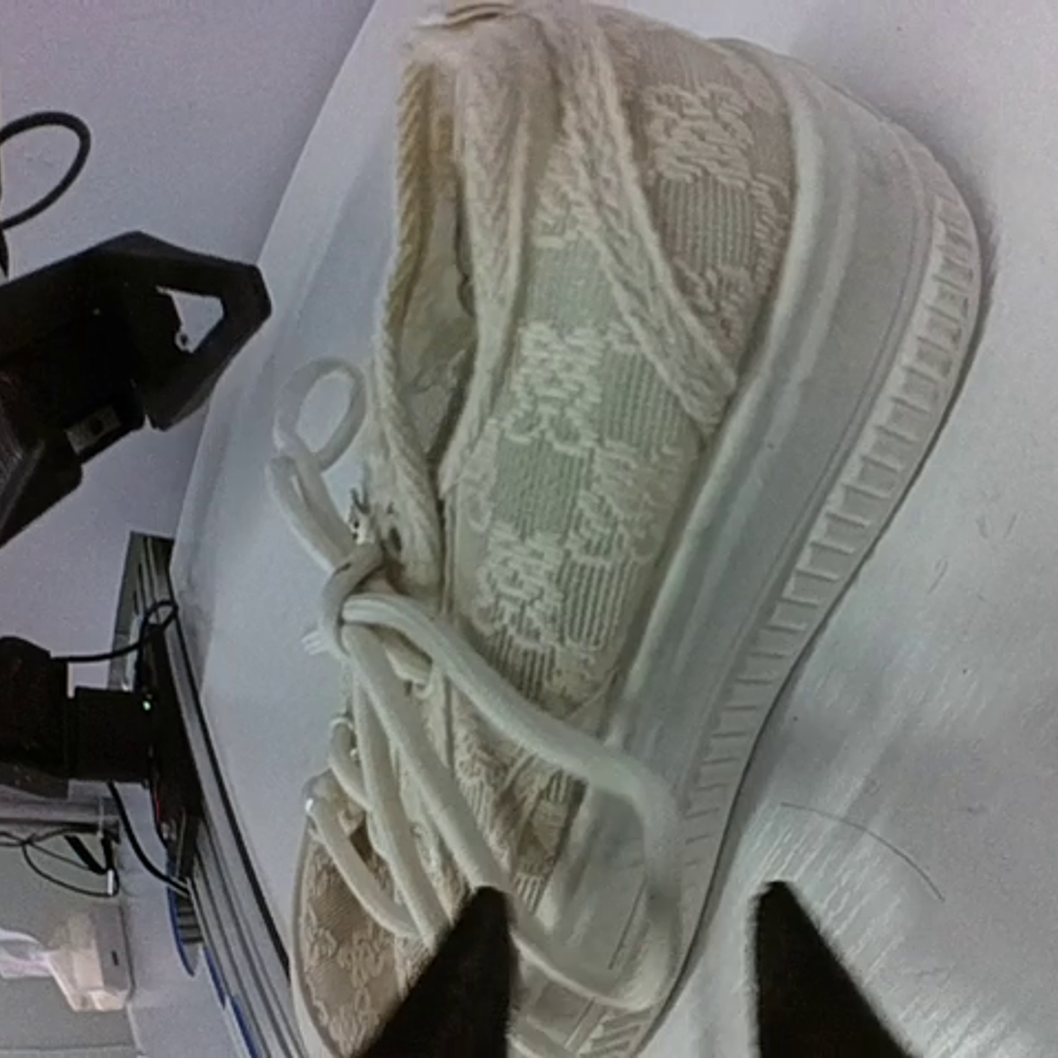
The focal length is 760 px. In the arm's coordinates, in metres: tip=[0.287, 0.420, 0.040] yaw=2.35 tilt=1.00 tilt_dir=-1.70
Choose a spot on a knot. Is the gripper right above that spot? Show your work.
Knot: pixel (364, 560)
Going straight down, the gripper lands at: (812, 863)
Error right in the image ~ -0.039 m
Error up in the image ~ 0.051 m
Image right, in the arm's axes = (cos(yaw), sin(yaw)) = (cos(2.35), sin(2.35)) = (-0.703, 0.711)
Image up, in the arm's axes = (-sin(yaw), cos(yaw)) = (-0.711, -0.703)
Move = error right * image right + error up * image up = -0.039 * (-0.703, 0.711) + 0.051 * (-0.711, -0.703) = (-0.009, -0.064) m
New position = tip + move = (0.287, 0.420) + (-0.009, -0.064) = (0.278, 0.356) m
Length of the move = sqrt((-0.009)**2 + (-0.064)**2) = 0.065 m
Lined up (within 0.02 m)? 0.065 >= 0.02, so no
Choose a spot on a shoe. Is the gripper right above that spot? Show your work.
Shoe: pixel (657, 384)
Going straight down, the gripper lands at: (812, 863)
Error right in the image ~ 0.017 m (measured in the arm's xy plane; from this camera angle, the point appears left of the landing spot)
Error up in the image ~ 0.064 m
Image right, in the arm's axes = (cos(yaw), sin(yaw)) = (cos(2.35), sin(2.35)) = (-0.703, 0.711)
Image up, in the arm's axes = (-sin(yaw), cos(yaw)) = (-0.711, -0.703)
Move = error right * image right + error up * image up = 0.017 * (-0.703, 0.711) + 0.064 * (-0.711, -0.703) = (-0.057, -0.033) m
New position = tip + move = (0.287, 0.420) + (-0.057, -0.033) = (0.230, 0.387) m
Length of the move = sqrt((-0.057)**2 + (-0.033)**2) = 0.066 m
Lined up (within 0.02 m)? 0.066 >= 0.02, so no
